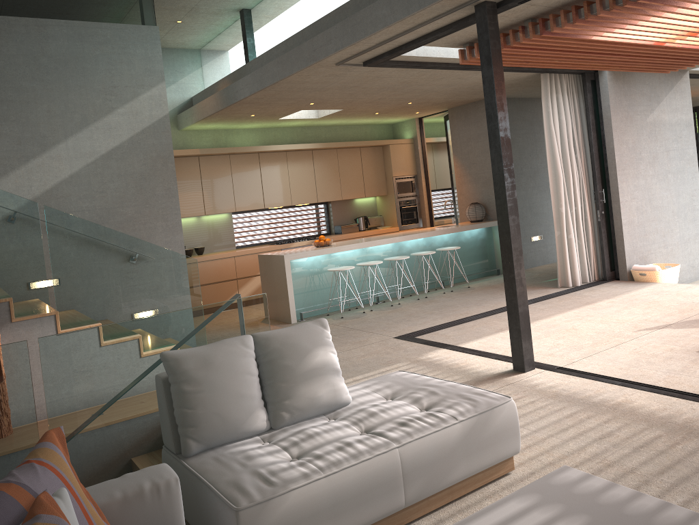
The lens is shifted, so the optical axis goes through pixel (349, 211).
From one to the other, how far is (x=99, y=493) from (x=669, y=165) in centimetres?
910

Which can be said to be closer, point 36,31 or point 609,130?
point 36,31

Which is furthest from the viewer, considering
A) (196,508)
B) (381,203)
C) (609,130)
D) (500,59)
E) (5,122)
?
(381,203)

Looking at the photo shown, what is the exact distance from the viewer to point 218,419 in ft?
9.55

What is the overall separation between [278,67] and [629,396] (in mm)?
4807

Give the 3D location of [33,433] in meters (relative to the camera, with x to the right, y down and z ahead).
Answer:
(-1.64, 1.15, 3.14)

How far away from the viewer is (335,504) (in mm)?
2512

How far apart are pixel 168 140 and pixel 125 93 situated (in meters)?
0.70

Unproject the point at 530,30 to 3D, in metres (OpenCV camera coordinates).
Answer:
(1.61, -1.61, 5.36)

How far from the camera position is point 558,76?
8305 millimetres

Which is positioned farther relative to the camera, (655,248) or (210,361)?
(655,248)

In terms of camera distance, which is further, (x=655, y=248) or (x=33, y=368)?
(x=655, y=248)

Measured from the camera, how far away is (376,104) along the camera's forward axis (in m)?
9.46

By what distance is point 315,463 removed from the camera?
2.60 meters

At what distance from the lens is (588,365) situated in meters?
4.86

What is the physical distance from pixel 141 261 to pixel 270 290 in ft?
9.54

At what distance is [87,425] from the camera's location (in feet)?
10.8

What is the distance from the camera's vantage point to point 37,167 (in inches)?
248

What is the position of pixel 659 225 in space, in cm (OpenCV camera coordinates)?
(454, 21, 882)

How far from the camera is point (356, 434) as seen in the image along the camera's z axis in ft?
9.63

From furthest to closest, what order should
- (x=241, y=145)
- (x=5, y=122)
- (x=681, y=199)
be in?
1. (x=241, y=145)
2. (x=681, y=199)
3. (x=5, y=122)

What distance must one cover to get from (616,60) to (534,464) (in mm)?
5316

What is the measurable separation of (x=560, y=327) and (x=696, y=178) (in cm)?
493
